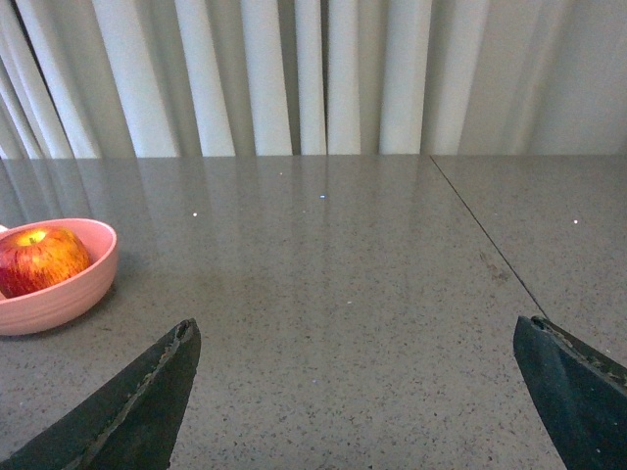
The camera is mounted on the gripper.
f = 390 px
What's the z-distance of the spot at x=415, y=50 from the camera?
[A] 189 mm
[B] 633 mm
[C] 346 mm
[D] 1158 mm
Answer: [B]
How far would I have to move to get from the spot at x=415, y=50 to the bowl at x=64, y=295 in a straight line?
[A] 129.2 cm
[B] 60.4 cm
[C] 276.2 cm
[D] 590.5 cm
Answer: [B]
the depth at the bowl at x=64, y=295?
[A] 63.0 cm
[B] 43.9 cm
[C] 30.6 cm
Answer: [C]
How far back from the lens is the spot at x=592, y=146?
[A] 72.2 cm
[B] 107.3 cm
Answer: [A]
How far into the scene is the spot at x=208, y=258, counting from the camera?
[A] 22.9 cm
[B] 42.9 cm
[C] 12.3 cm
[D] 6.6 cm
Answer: [B]
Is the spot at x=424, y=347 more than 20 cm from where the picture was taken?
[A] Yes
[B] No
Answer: [A]
